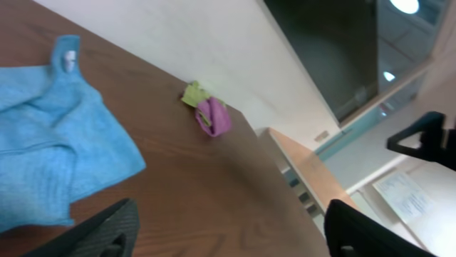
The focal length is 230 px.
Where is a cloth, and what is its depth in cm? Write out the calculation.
Position in the image: (70, 154)
Edges: (4, 68), (74, 200)
Apparent size = √((74 - 4)² + (200 - 68)²) = 149 px
Actual size ≈ 18.4 cm
Distance = focal length × actual size / apparent size = 230 × 18.4 / 149 = 28.4 cm
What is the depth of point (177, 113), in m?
0.623
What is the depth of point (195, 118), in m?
0.689
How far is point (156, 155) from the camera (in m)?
0.435
